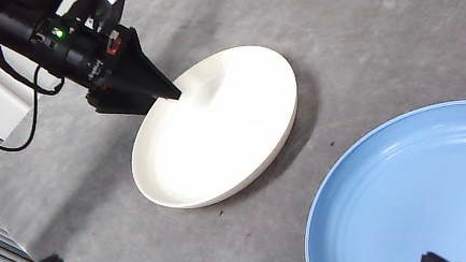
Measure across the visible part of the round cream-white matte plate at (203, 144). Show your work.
Actual size ≈ 19.5 cm
Edge pixels: (147, 197), (285, 59)
Size in the image = √((285 − 147)² + (197 − 59)²) = 195 px
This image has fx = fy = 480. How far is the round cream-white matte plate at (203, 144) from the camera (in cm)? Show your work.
Distance = focal length × actual size ÷ size in the image = 480 × 19.5 ÷ 195 = 48.0 cm
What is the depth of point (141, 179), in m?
0.50
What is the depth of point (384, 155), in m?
0.38
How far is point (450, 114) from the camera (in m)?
0.36
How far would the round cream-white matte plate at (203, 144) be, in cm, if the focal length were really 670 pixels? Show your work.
Distance = focal length × actual size ÷ size in the image = 670 × 19.5 ÷ 195 = 67.0 cm
